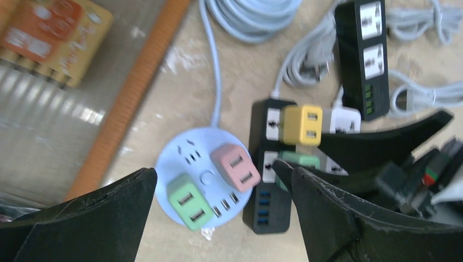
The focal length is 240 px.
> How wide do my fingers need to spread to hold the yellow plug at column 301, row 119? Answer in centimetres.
4.6 centimetres wide.
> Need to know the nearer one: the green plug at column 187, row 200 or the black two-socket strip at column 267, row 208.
The green plug is nearer.
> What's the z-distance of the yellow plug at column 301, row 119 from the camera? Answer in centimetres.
The yellow plug at column 301, row 119 sits about 23.2 centimetres away.
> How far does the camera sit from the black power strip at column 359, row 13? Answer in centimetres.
Its depth is about 27.4 centimetres.
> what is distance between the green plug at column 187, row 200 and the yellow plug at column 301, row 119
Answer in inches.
5.2 inches
